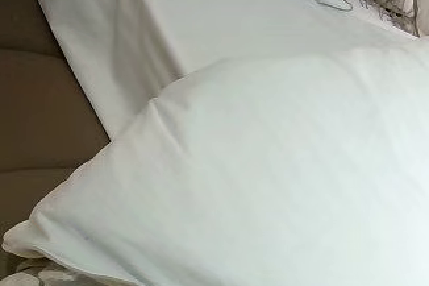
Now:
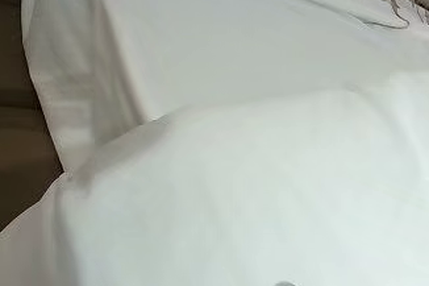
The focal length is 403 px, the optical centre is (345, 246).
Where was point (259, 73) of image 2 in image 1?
[252, 40]
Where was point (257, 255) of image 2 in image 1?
[289, 153]
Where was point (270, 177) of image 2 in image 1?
[288, 110]
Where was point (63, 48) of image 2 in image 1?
[82, 6]
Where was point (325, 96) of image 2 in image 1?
[312, 61]
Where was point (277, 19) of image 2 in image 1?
out of view
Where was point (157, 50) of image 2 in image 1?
[177, 17]
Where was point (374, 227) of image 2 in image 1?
[353, 145]
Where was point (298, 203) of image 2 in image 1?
[307, 127]
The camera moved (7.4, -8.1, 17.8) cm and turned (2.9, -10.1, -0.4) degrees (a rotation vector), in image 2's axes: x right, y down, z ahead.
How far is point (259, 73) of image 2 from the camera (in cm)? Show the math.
In image 1: (252, 40)
Lens distortion: small
With the camera's turn undone = (252, 40) rotated by (-2.9, 10.1, 0.4) degrees = (327, 69)
Disparity in x = 327 - 259 = 68 px
Pixels from centre = 327 - 345 = -18 px
Depth = (focal length * move right - pixels from centre * move ahead) / disparity = (403 * 7.4 - (-18) * 17.8) / 68 = (2982.2 - (-320.4)) / 68 = 3302.6 / 68 = 48.6 cm
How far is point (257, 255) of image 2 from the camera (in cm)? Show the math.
In image 1: (289, 153)
Lens distortion: small
With the camera's turn undone = (289, 153) rotated by (-2.9, 10.1, 0.4) degrees = (361, 175)
Disparity in x = 361 - 257 = 104 px
Pixels from centre = 361 - 345 = 16 px
Depth = (focal length * move right - pixels from centre * move ahead) / disparity = (403 * 7.4 - 16 * 17.8) / 104 = (2982.2 - 284.8) / 104 = 2697.4 / 104 = 25.9 cm
